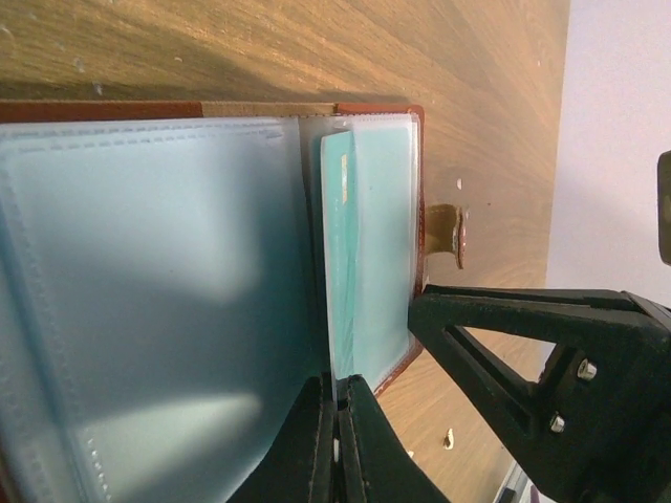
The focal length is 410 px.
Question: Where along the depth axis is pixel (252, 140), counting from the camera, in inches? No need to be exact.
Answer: 4 inches

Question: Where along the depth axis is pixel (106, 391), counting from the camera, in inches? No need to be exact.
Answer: 3 inches

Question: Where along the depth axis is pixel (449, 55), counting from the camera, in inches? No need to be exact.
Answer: 7 inches

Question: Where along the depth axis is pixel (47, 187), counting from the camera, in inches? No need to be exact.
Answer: 2 inches

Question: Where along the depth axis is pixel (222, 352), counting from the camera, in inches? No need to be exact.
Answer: 3 inches

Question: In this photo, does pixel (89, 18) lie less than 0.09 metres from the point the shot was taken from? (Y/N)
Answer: Y

